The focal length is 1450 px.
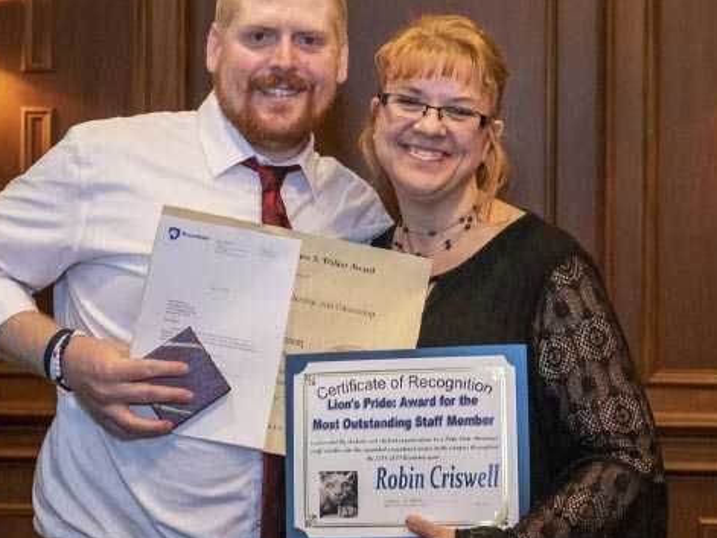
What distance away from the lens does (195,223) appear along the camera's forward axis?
2103mm

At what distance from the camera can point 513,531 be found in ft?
6.32

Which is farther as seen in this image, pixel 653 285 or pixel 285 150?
pixel 653 285

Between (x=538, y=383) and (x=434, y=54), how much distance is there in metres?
0.49

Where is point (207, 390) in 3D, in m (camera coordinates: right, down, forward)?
(-0.22, 0.18, 2.11)

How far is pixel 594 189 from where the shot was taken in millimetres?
3990

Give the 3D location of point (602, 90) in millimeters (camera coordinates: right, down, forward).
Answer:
(662, -485, 3982)

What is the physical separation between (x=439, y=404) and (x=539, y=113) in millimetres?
2162

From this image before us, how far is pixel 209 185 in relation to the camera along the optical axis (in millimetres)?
2322

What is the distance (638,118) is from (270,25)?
1876mm

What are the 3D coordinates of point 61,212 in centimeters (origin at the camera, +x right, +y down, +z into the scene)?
(-48, -9, 232)

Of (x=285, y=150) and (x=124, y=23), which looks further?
(x=124, y=23)

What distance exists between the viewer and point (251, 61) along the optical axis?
7.61 feet

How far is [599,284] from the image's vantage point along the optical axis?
6.72 feet

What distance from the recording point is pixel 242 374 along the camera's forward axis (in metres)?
2.10

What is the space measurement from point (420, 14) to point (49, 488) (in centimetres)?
211

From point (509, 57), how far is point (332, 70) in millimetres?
1741

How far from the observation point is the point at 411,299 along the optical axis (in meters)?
2.07

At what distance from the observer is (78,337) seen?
7.13ft

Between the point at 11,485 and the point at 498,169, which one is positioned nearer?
the point at 498,169

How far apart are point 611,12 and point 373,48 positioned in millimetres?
649
